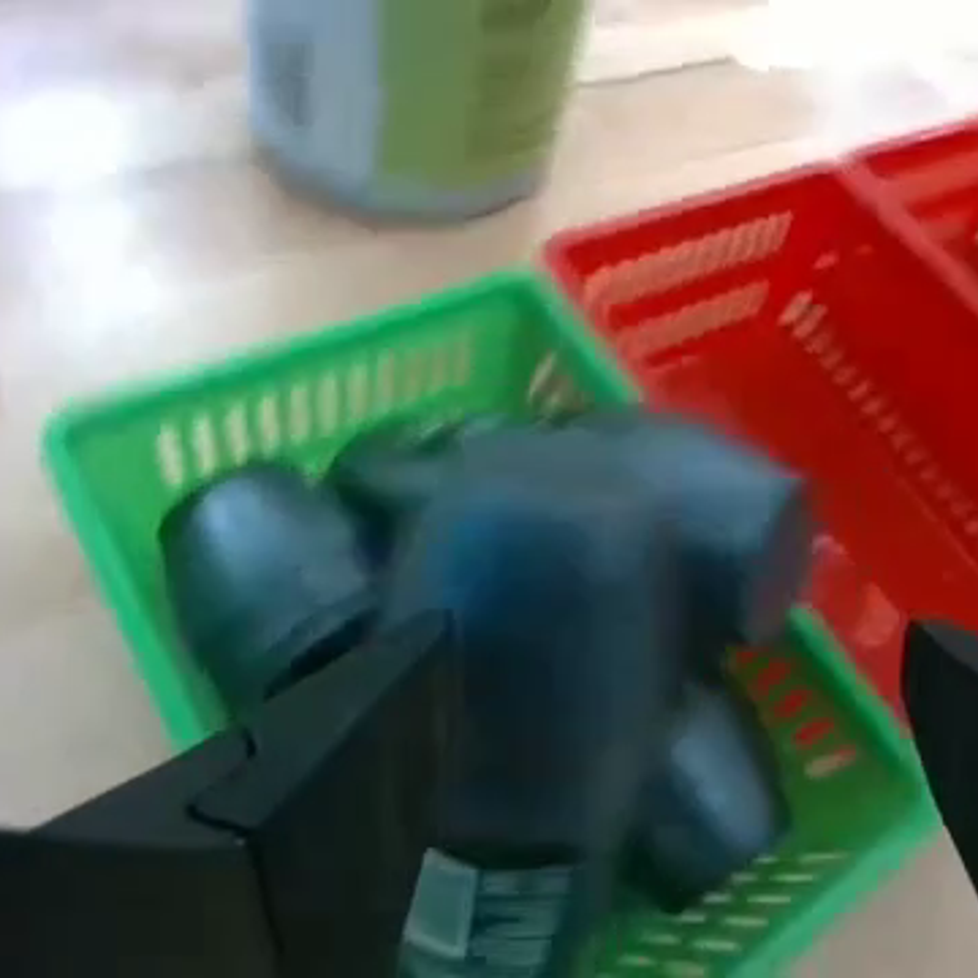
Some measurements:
For this image, determine the depth of the grey tube at pixel (539, 612).
A: 13 centimetres
B: 23 centimetres
A
Left or right of the claw is the grey tube at pixel (539, 612)?
A: right
B: left
B
